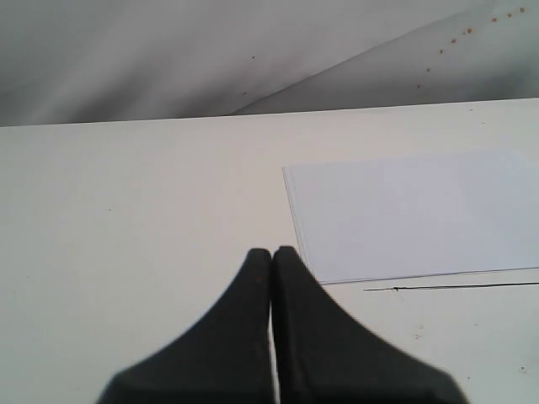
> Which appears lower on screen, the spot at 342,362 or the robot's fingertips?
In the photo, the spot at 342,362 appears lower than the robot's fingertips.
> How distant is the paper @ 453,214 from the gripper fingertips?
The gap is 38.2 centimetres.
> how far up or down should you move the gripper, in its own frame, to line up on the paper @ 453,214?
Move 11.6 centimetres down.
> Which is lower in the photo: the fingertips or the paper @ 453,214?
In the photo, the fingertips appear lower than the paper @ 453,214.
